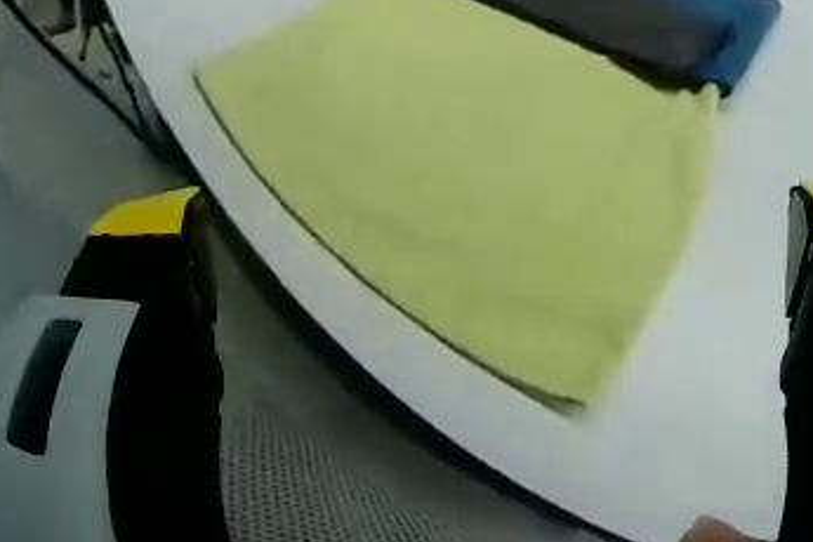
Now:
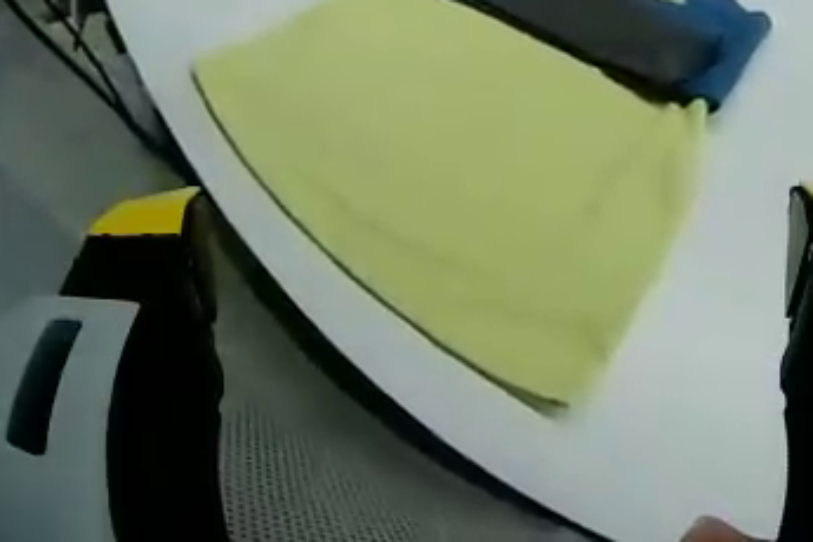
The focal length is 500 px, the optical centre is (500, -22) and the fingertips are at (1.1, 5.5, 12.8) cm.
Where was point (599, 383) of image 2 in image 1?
[615, 380]
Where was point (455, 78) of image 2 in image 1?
[461, 72]
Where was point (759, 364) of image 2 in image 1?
[766, 359]
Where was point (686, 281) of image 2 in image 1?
[702, 271]
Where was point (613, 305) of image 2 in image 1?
[629, 298]
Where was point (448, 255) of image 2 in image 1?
[456, 251]
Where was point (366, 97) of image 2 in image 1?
[370, 93]
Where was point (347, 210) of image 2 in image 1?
[352, 208]
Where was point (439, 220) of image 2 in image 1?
[446, 215]
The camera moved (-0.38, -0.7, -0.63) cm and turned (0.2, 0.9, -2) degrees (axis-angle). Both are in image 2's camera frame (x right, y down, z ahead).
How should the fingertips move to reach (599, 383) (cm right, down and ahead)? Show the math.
Same point in image 1: (615, 380)
Lens distortion: too large to triangulate
Depth by eye ≈ 18.3 cm
Right of the camera ≈ 4.9 cm
Down from the camera ≈ 20.1 cm
From the fingertips = (right, down, depth) - fingertips = (4.9, 20.1, 18.3) - (1.1, 5.5, 12.8) = (3.8, 14.6, 5.5) cm
Between the fingers? no
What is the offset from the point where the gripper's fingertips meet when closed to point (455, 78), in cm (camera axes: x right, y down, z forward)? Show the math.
Same point in image 1: (461, 72)
Lens distortion: small
Corrected for the turn = (461, 72) rotated by (-0.2, -0.9, 2) degrees = (450, 72)
Parallax in y = 72 - 78 = -6 px, too small to triangulate
Depth by eye ≈ 37.1 cm
Right of the camera ≈ -3.3 cm
Down from the camera ≈ 7.6 cm
From the fingertips = (right, down, depth) - fingertips = (-3.3, 7.6, 37.1) - (1.1, 5.5, 12.8) = (-4.4, 2.1, 24.3) cm
Between the fingers? no
